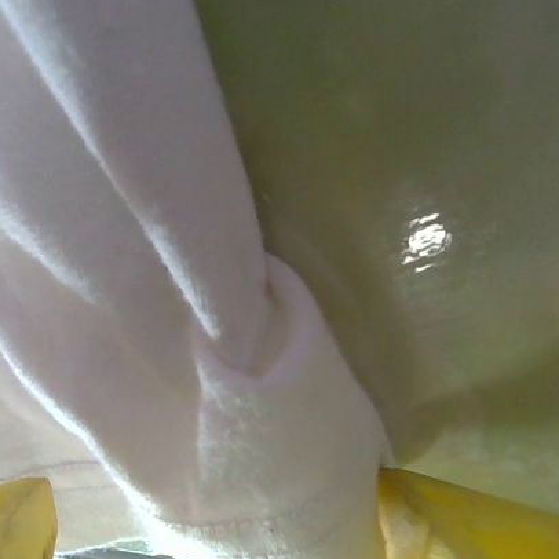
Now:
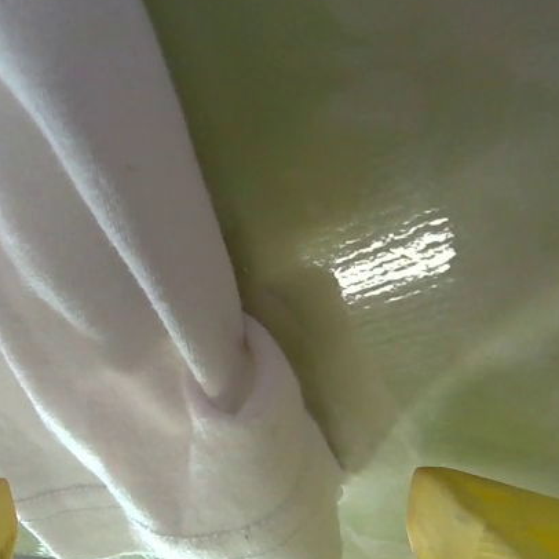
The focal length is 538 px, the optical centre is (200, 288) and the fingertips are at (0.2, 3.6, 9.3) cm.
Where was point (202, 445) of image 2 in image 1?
[217, 415]
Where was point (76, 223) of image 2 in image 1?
[48, 134]
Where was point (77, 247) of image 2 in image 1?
[49, 164]
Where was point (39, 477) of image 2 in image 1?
[21, 452]
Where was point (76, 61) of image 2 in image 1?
out of view
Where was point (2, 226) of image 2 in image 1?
out of view
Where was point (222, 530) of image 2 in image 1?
[241, 519]
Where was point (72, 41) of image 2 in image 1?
out of view
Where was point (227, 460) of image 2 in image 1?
[249, 435]
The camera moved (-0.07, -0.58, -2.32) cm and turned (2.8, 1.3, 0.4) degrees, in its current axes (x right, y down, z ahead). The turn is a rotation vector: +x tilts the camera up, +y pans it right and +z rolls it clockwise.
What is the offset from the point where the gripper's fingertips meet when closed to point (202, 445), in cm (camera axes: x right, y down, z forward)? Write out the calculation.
In image 1: (217, 415)
Lens distortion: small
With the camera's turn undone = (217, 415) rotated by (-2.8, -1.3, -0.4) degrees = (206, 443)
Parallax in x = 206 - 202 = 4 px, too small to triangulate
Depth by eye ~ 9.5 cm
Right of the camera = (x - centre x) * depth / focal length = (202 - 200) * 9.5 / 538 = 0.0 cm
Down from the camera = (y - centre y) * depth / focal length = (445 - 288) * 9.5 / 538 = 2.8 cm
From the fingertips = (right, down, depth) - fingertips = (0.0, 2.8, 9.5) - (0.2, 3.6, 9.3) = (-0.2, -0.8, 0.2) cm
Between the fingers? maybe
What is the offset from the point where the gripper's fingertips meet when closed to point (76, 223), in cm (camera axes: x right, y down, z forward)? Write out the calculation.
In image 1: (48, 134)
Lens distortion: small
With the camera's turn undone = (48, 134) rotated by (-2.8, -1.3, -0.4) degrees = (36, 162)
Parallax in y = 162 - 223 = -61 px
Pixels from centre = 162 - 288 = -126 px
Depth = (focal length * move down - pixels from centre * move ahead) / parallax = (538 * (-0.58) - (-126) * (-2.32)) / (-61) = (-312.04 - 292.32) / (-61) = -604.36 / (-61) = 9.9 cm
Right of the camera = (x - centre x) * depth / focal length = (76 - 200) * 9.9 / 538 = -2.3 cm
Down from the camera = (y - centre y) * depth / focal length = (223 - 288) * 9.9 / 538 = -1.2 cm
From the fingertips = (right, down, depth) - fingertips = (-2.3, -1.2, 9.9) - (0.2, 3.6, 9.3) = (-2.5, -4.8, 0.6) cm
Between the fingers? no
